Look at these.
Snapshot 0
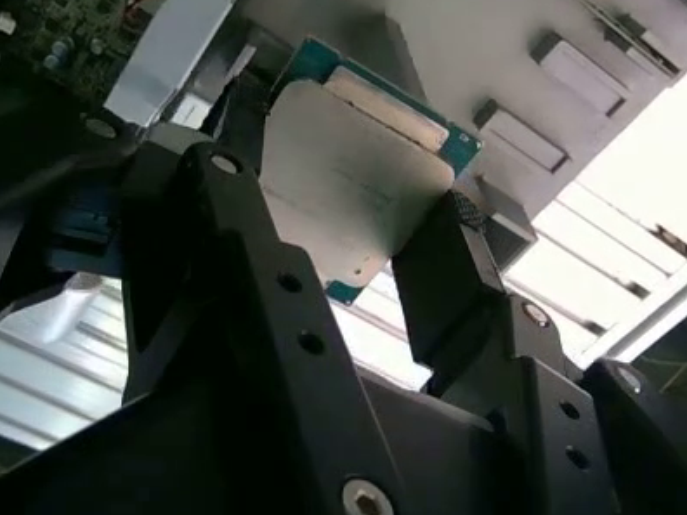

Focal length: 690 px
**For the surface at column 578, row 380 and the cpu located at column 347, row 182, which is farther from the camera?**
The cpu located at column 347, row 182.

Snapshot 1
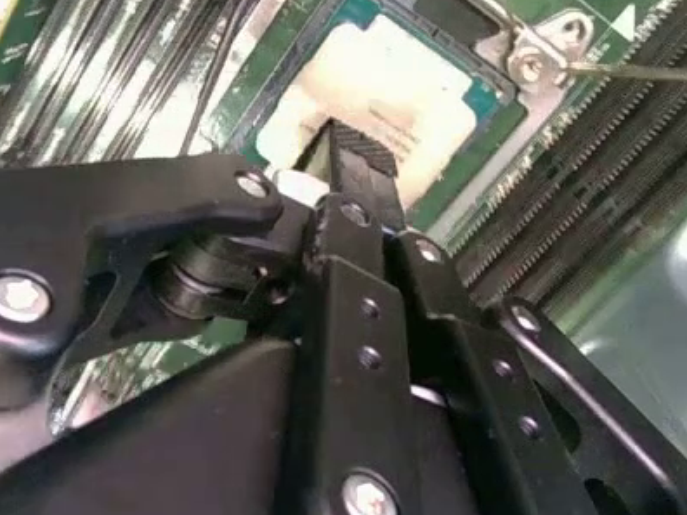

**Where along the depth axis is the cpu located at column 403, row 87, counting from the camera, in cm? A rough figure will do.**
16 cm.

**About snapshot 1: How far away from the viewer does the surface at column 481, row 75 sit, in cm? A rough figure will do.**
17 cm.

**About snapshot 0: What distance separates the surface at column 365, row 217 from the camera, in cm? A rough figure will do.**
15 cm.

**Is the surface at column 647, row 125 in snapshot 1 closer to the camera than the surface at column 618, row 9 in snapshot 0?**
Yep.

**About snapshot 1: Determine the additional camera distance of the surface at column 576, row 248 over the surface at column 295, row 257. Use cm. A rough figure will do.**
8 cm.

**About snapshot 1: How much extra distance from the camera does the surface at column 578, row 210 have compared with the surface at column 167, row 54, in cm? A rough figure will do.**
3 cm.

